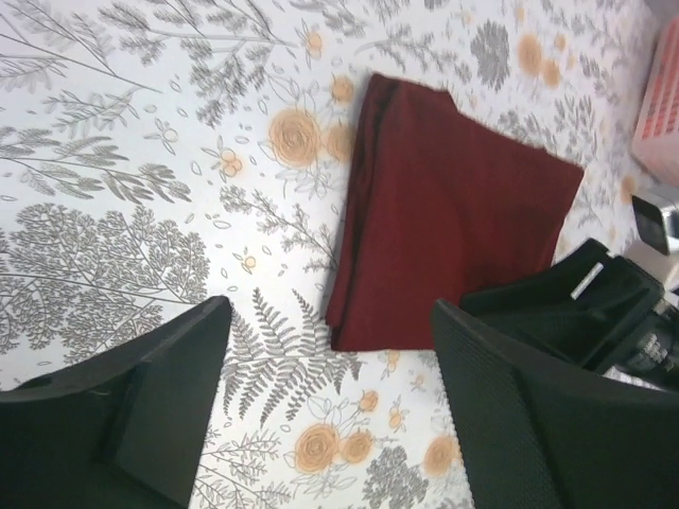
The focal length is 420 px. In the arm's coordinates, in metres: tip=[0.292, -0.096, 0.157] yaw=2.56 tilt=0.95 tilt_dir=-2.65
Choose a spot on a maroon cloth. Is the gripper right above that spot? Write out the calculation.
Maroon cloth: pixel (458, 207)
Going straight down, the gripper lands at: (206, 271)
Error right in the image ≈ 0.207 m
Error up in the image ≈ 0.045 m
Image right, in the arm's axes = (cos(yaw), sin(yaw)) = (cos(2.56), sin(2.56)) = (-0.836, 0.549)
Image up, in the arm's axes = (-sin(yaw), cos(yaw)) = (-0.549, -0.836)
Move = error right × image right + error up × image up = 0.207 × (-0.836, 0.549) + 0.045 × (-0.549, -0.836) = (-0.198, 0.076) m
Target = tip + move = (0.292, -0.096) + (-0.198, 0.076) = (0.094, -0.020) m
Length of the move = √((-0.198)² + 0.076²) = 0.212 m
Lined up (within 0.02 m)? 0.212 ≥ 0.02, so no
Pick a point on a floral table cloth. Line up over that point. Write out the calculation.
Floral table cloth: pixel (177, 132)
Going straight down, the gripper lands at: (206, 271)
Error right in the image ≈ -0.016 m
Error up in the image ≈ 0.086 m
Image right, in the arm's axes = (cos(yaw), sin(yaw)) = (cos(2.56), sin(2.56)) = (-0.836, 0.549)
Image up, in the arm's axes = (-sin(yaw), cos(yaw)) = (-0.549, -0.836)
Move = error right × image right + error up × image up = -0.016 × (-0.836, 0.549) + 0.086 × (-0.549, -0.836) = (-0.034, -0.081) m
Target = tip + move = (0.292, -0.096) + (-0.034, -0.081) = (0.258, -0.177) m
Length of the move = √((-0.034)² + (-0.081)²) = 0.088 m
Already lined up (within 0.02 m)? 0.088 ≥ 0.02, so no
